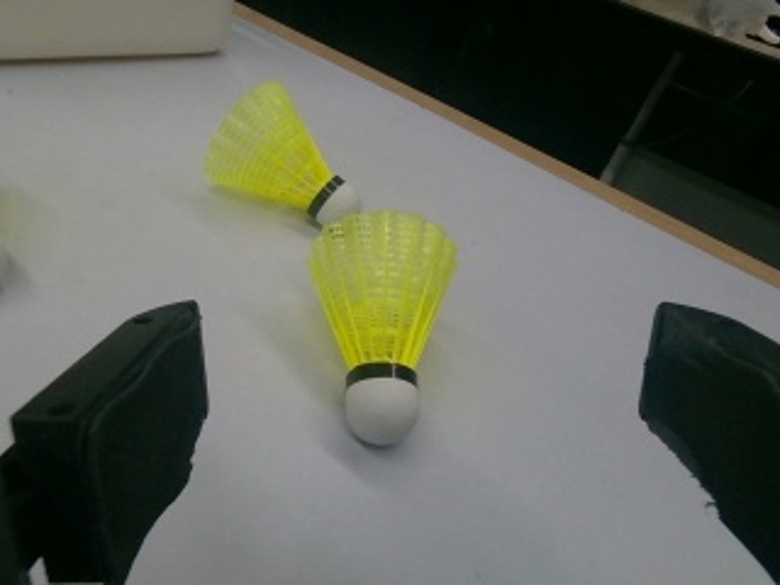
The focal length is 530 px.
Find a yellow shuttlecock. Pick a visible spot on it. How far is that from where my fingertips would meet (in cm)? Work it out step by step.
Where the fingertips would meet: pixel (418, 323), depth ~ 11.2 cm
Yellow shuttlecock: pixel (383, 254), depth ~ 19.8 cm
Forward = object depth - fingertip depth = 19.8 - 11.2 = 8.6 cm
Right of the fingertips ~ -0.6 cm
Down from the fingertips ~ -2.0 cm
Distance = sqrt(forward**2 + right**2 + down**2) = sqrt(8.6**2 + (-0.6)**2 + (-2.0)**2) = 8.8 cm
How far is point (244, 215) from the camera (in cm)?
28.2
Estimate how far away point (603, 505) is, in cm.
19.6
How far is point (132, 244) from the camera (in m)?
0.241
